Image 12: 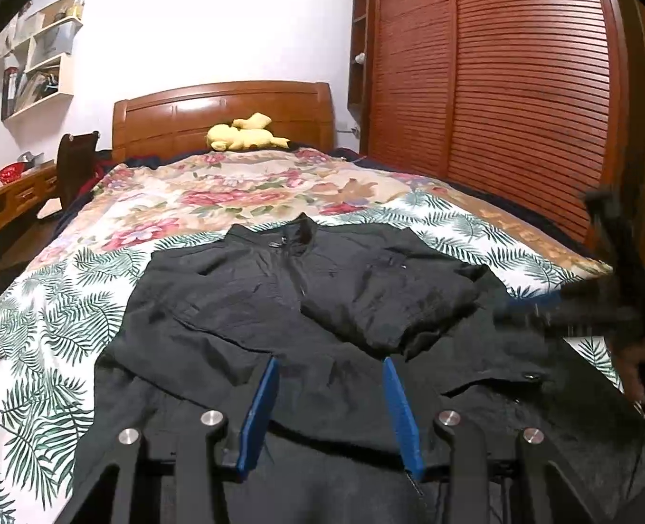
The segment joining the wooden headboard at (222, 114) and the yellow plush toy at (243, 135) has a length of 26.8 cm.
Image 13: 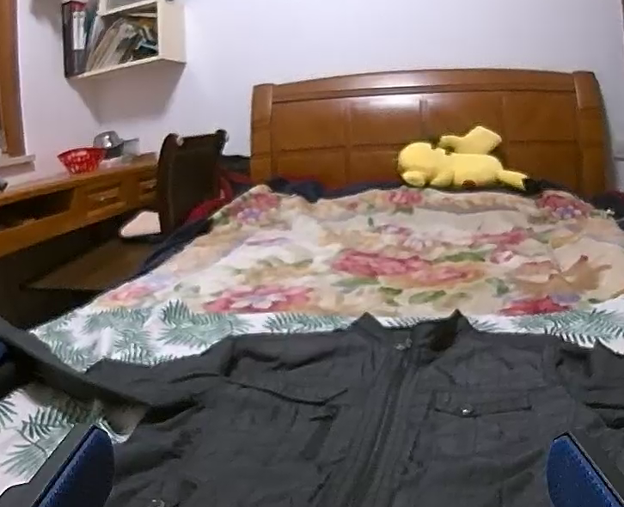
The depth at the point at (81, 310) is 104.2 cm.
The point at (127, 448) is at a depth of 47.9 cm.
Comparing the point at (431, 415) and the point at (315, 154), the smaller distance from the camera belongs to the point at (431, 415).
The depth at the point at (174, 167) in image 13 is 161.1 cm.
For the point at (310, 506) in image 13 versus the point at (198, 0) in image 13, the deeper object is the point at (198, 0) in image 13.
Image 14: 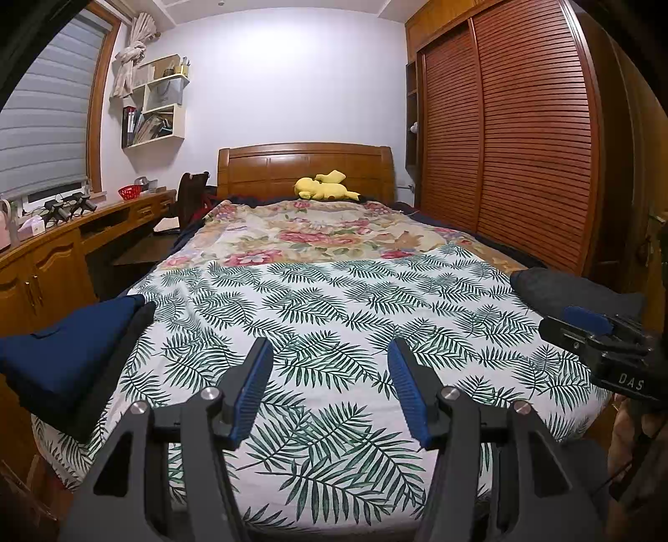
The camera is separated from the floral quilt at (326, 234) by 125.8 cm.
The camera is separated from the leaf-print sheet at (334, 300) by 61.8 cm.
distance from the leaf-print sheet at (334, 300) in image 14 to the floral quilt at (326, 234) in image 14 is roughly 69.5 cm
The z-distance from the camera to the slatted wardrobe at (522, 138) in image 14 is 76.9 cm.
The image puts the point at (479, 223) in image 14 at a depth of 120.4 cm.
